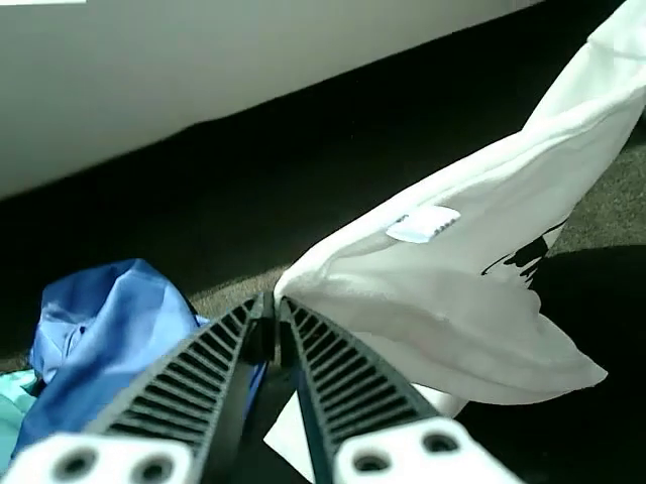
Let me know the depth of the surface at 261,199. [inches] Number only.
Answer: 19.4
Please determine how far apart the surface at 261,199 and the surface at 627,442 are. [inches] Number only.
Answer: 14.6
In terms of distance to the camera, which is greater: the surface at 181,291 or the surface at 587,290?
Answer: surface at 181,291
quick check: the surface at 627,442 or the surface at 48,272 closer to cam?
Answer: surface at 627,442
